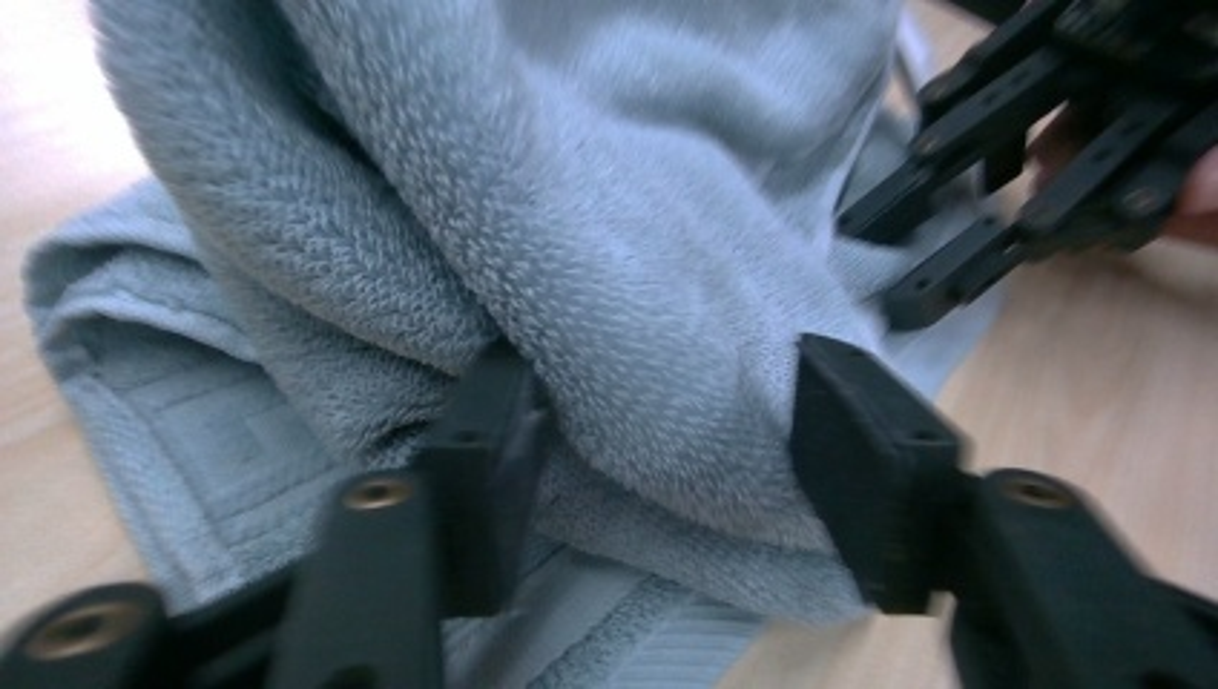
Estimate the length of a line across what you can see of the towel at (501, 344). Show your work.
Real size ≈ 26.3 cm
Opposite edges: (38, 344), (969, 344)
Size in pixels = 969 − 38 = 931 px
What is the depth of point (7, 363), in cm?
14.0
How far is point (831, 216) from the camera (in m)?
0.215
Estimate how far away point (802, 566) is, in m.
0.119
